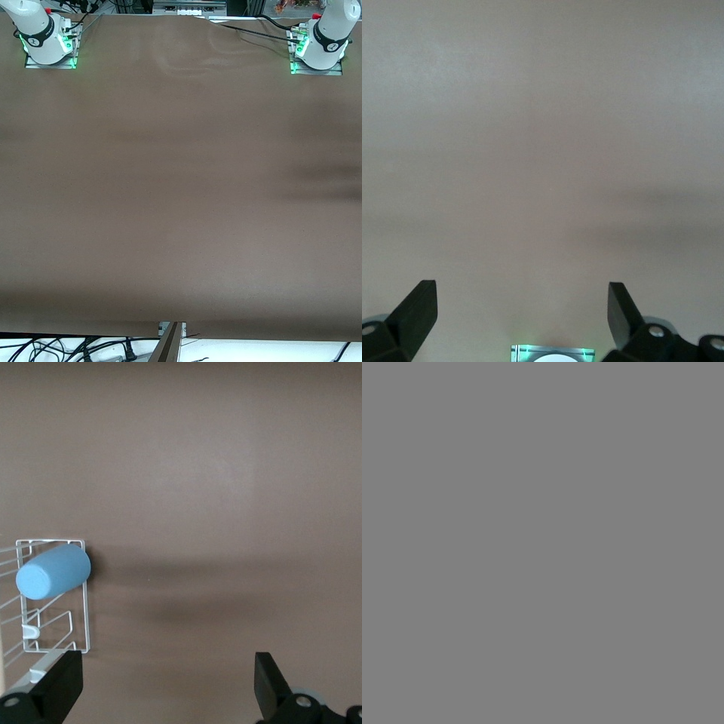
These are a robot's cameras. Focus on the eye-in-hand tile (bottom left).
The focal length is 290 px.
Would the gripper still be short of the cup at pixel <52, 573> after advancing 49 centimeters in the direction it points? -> nope
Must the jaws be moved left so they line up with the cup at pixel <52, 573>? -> yep
